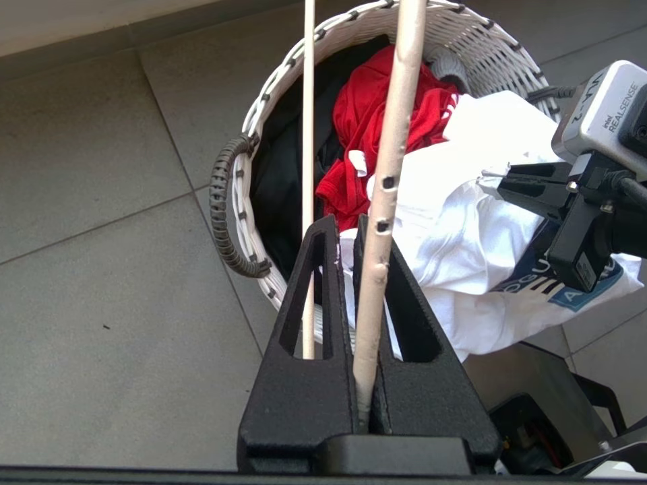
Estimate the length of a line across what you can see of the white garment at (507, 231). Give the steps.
Physical size ≈ 23.6 cm
Edges: (448, 123), (557, 324)
Apparent size = √((557 − 448)² + (324 − 123)²) = 229 px
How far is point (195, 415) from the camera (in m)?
0.717
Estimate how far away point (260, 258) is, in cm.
41.3
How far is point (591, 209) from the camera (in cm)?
22.8
